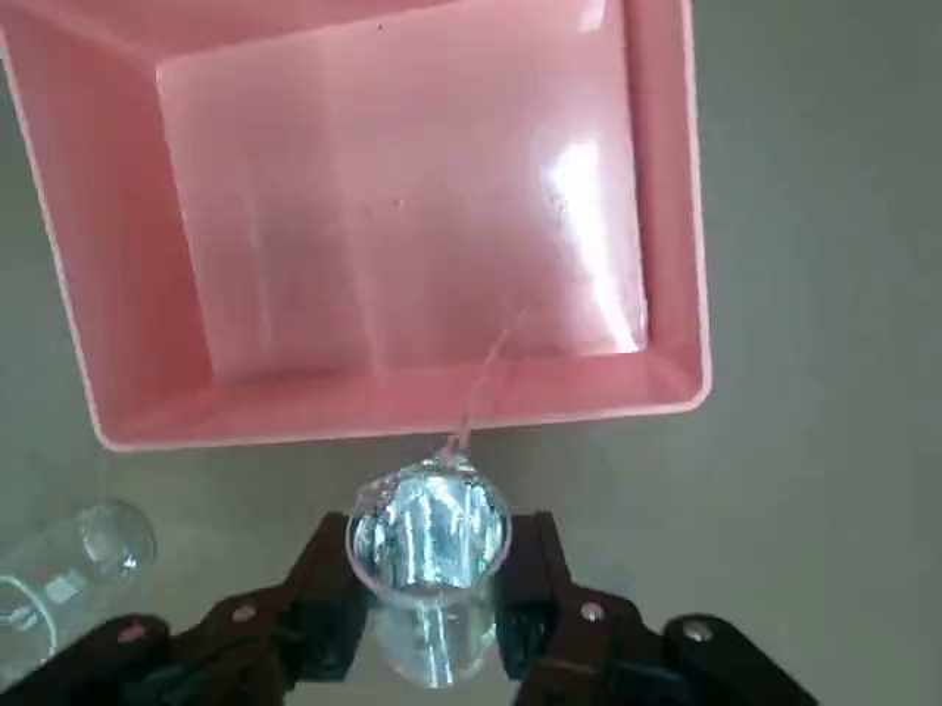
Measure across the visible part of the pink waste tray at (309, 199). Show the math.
Physical span ~ 31.7 cm
Edges: (47, 226), (698, 190)
Apparent span = sqrt((698 - 47)**2 + (226 - 190)**2) = 652 px
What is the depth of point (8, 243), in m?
0.408
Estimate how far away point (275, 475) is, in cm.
41.5
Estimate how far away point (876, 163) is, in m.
0.322
